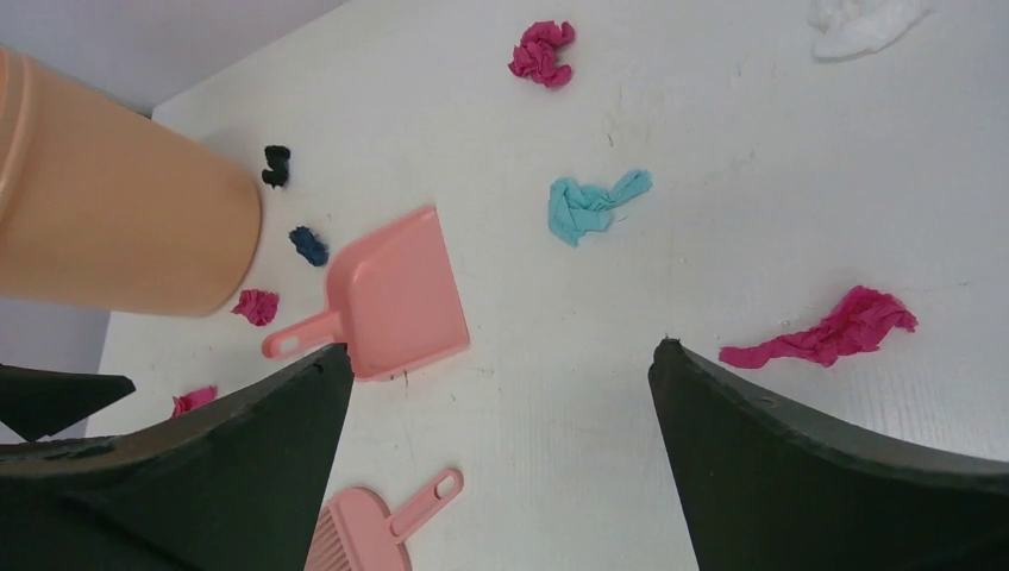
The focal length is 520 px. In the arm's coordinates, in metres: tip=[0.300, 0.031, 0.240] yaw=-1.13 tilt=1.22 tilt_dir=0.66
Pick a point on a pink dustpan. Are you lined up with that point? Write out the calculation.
Pink dustpan: pixel (390, 314)
Going straight down, the gripper lands at: (680, 397)
Offset right in the picture ≈ -0.258 m
Offset up in the picture ≈ 0.086 m
Picture right, in the arm's axes = (cos(yaw), sin(yaw)) = (cos(-1.13), sin(-1.13)) = (0.427, -0.904)
Picture up, in the arm's axes = (-sin(yaw), cos(yaw)) = (0.904, 0.427)
Move = offset right × picture right + offset up × picture up = -0.258 × (0.427, -0.904) + 0.086 × (0.904, 0.427) = (-0.032, 0.270) m
Target = tip + move = (0.300, 0.031) + (-0.032, 0.270) = (0.268, 0.301) m
Distance to move = √((-0.032)² + 0.270²) = 0.272 m
Lined up (within 0.02 m)? 0.272 ≥ 0.02, so no
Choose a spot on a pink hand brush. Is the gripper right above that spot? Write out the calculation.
Pink hand brush: pixel (358, 538)
Going straight down, the gripper lands at: (680, 397)
Offset right in the picture ≈ -0.285 m
Offset up in the picture ≈ -0.111 m
Picture right, in the arm's axes = (cos(yaw), sin(yaw)) = (cos(-1.13), sin(-1.13)) = (0.427, -0.904)
Picture up, in the arm's axes = (-sin(yaw), cos(yaw)) = (0.904, 0.427)
Move = offset right × picture right + offset up × picture up = -0.285 × (0.427, -0.904) + (-0.111) × (0.904, 0.427) = (-0.222, 0.210) m
Target = tip + move = (0.300, 0.031) + (-0.222, 0.210) = (0.078, 0.241) m
Distance to move = √((-0.222)² + 0.210²) = 0.306 m
Lined up (within 0.02 m)? 0.306 ≥ 0.02, so no
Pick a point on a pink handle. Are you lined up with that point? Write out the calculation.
Pink handle: pixel (425, 504)
Going straight down, the gripper lands at: (680, 397)
Offset right in the picture ≈ -0.212 m
Offset up in the picture ≈ -0.079 m
Picture right, in the arm's axes = (cos(yaw), sin(yaw)) = (cos(-1.13), sin(-1.13)) = (0.427, -0.904)
Picture up, in the arm's axes = (-sin(yaw), cos(yaw)) = (0.904, 0.427)
Move = offset right × picture right + offset up × picture up = -0.212 × (0.427, -0.904) + (-0.079) × (0.904, 0.427) = (-0.162, 0.158) m
Target = tip + move = (0.300, 0.031) + (-0.162, 0.158) = (0.138, 0.189) m
Distance to move = √((-0.162)² + 0.158²) = 0.226 m
Lined up (within 0.02 m)? 0.226 ≥ 0.02, so no
